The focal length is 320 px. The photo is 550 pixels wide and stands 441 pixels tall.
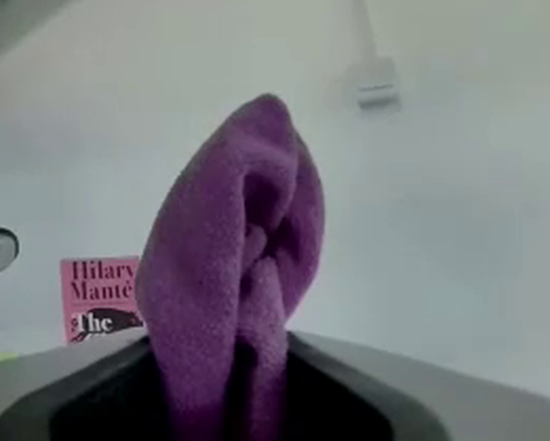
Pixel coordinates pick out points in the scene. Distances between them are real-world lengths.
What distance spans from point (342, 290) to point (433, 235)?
0.214m

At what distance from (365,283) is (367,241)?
87mm

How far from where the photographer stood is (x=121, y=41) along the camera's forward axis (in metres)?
0.907

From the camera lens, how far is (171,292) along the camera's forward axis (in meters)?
0.085

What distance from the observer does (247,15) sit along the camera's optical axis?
0.738 m

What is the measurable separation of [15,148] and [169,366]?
65.17 inches

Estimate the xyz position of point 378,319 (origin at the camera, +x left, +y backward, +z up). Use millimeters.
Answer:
(-215, -658, -206)

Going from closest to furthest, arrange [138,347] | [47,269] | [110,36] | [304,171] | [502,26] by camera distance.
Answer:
[138,347] < [304,171] < [502,26] < [110,36] < [47,269]

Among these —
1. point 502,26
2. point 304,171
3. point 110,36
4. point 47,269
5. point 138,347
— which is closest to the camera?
point 138,347

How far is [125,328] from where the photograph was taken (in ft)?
1.905

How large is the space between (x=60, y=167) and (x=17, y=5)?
123.6cm

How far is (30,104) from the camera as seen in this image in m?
1.129

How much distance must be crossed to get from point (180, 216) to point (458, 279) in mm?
654

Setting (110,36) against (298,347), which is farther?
(110,36)

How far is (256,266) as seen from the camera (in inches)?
4.00

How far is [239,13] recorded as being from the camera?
0.747 m

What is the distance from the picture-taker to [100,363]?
74 mm

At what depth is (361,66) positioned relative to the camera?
2.000 feet

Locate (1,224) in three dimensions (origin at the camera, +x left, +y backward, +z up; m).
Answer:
(1.353, -1.253, -0.059)

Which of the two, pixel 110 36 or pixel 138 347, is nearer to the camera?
pixel 138 347

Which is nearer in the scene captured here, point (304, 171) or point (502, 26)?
point (304, 171)

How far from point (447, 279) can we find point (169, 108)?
2.643 feet

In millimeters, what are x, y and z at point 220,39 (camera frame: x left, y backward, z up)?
(138, -770, 490)
